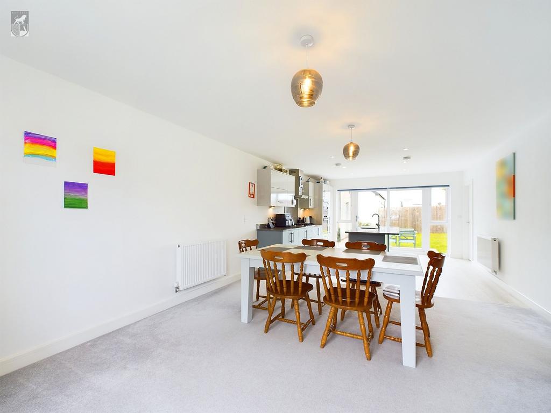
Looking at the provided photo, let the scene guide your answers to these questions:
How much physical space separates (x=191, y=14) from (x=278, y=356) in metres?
2.62

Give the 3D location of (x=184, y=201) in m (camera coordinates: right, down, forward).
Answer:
(-1.31, -0.07, 3.67)

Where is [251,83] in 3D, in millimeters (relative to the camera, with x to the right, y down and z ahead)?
(-223, -1149, 2365)

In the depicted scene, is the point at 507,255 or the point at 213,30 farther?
the point at 507,255

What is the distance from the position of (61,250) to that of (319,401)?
2.51m

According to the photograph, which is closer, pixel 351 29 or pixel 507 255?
pixel 351 29

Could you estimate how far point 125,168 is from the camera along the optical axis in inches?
114

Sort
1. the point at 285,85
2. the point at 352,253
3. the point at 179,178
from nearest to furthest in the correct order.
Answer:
the point at 285,85 → the point at 352,253 → the point at 179,178

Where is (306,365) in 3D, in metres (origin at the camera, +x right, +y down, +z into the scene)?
(0.25, 1.30, 2.08)

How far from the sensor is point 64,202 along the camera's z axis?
2352mm

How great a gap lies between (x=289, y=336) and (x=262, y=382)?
74 cm

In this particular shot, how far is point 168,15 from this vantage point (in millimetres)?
1561

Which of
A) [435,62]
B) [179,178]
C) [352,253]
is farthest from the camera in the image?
[179,178]

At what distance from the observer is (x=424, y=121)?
10.8 feet

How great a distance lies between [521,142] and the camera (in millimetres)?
3670

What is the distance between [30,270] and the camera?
2146 millimetres

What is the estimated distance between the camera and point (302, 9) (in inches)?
58.2

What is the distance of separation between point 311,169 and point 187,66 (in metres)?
5.13

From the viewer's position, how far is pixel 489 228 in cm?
486

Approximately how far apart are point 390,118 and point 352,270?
213 cm

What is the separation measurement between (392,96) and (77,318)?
382cm

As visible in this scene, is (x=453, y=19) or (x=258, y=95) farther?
(x=258, y=95)

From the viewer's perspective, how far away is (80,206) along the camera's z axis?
2.48 meters
